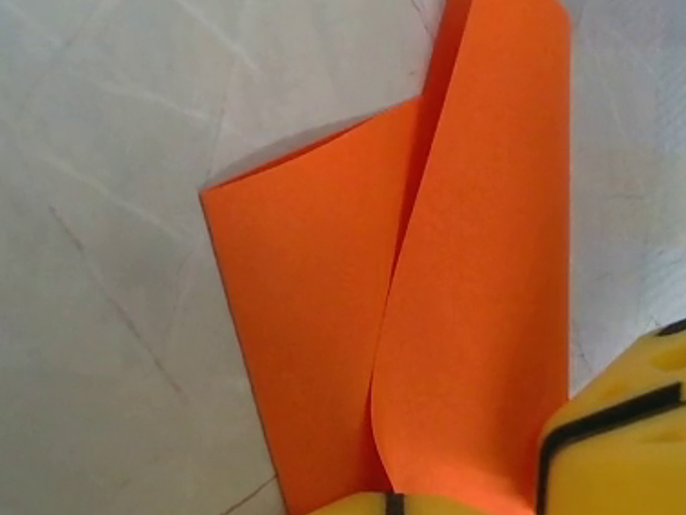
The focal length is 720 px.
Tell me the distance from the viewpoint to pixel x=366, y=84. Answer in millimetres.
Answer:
Close to 85 mm.
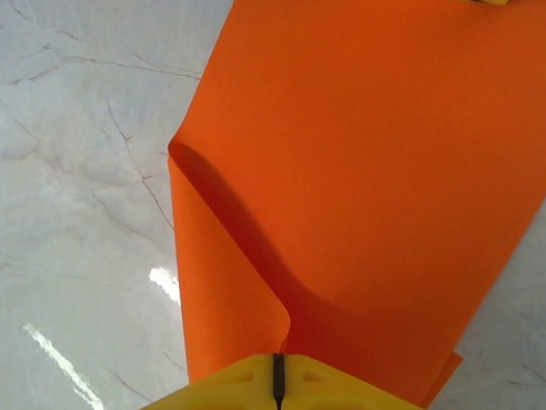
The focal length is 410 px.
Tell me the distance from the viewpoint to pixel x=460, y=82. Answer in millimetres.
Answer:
Close to 96 mm.
